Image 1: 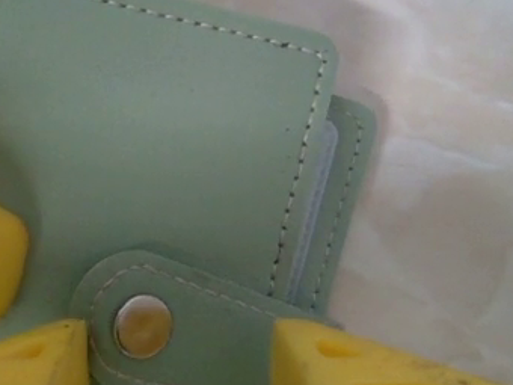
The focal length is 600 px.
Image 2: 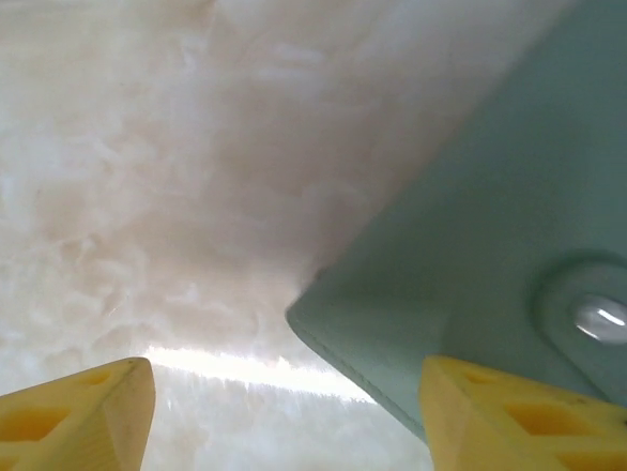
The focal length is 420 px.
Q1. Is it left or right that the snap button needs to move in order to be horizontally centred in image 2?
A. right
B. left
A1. B.

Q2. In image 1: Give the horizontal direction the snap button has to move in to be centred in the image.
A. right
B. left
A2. A.

